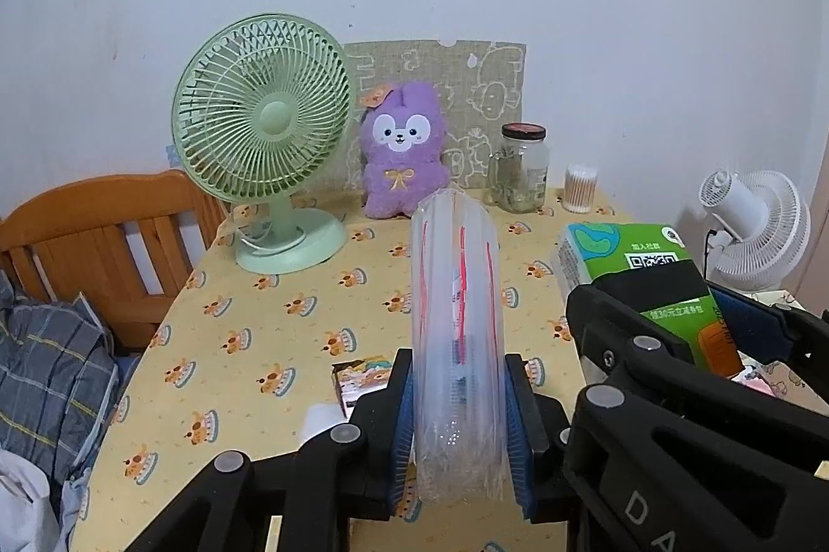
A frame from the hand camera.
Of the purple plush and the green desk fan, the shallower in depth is the green desk fan.
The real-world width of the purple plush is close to 126mm.
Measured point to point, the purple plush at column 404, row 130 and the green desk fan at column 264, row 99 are 266mm apart.
